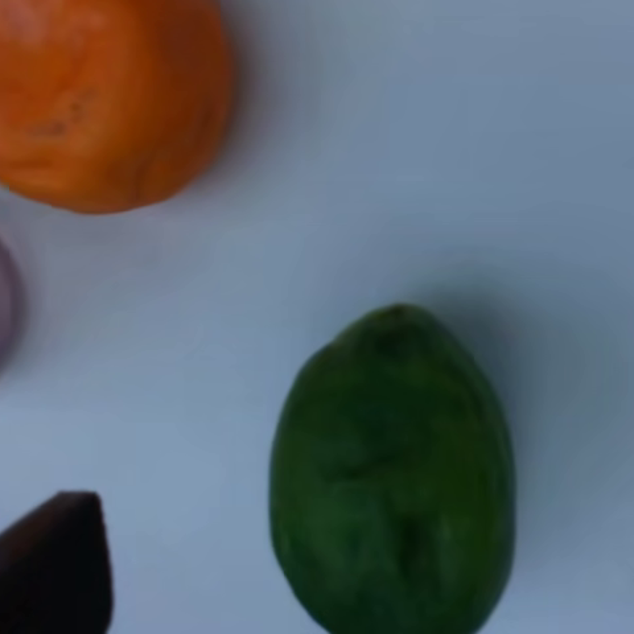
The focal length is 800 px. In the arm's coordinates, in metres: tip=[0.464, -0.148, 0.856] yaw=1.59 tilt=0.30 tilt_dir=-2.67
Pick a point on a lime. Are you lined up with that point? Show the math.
Lime: pixel (392, 470)
Where the gripper would land: (431, 416)
Offset right in the image ≈ -0.008 m
Offset up in the image ≈ -0.011 m
Image right, in the arm's axes = (cos(yaw), sin(yaw)) = (cos(1.59), sin(1.59)) = (-0.019, 1.000)
Image up, in the arm's axes = (-sin(yaw), cos(yaw)) = (-1.000, -0.019)
Move = offset right × image right + offset up × image up = -0.008 × (-0.019, 1.000) + (-0.011) × (-1.000, -0.019) = (0.011, -0.008) m
Goal = tip + move = (0.464, -0.148) + (0.011, -0.008) = (0.475, -0.156) m
Length of the move = √(0.011² + (-0.008)²) = 0.014 m
Lined up (within 0.02 m)? 0.014 < 0.02, so yes
